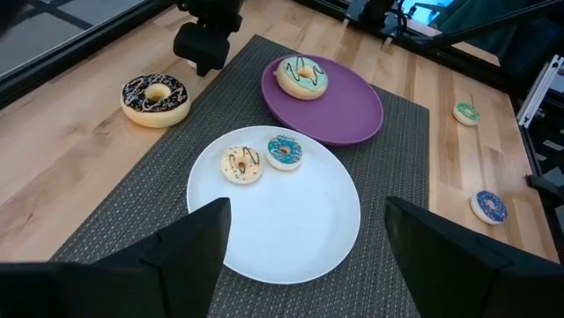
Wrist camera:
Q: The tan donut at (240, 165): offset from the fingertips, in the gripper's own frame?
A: Left 62 mm, down 62 mm, forward 214 mm
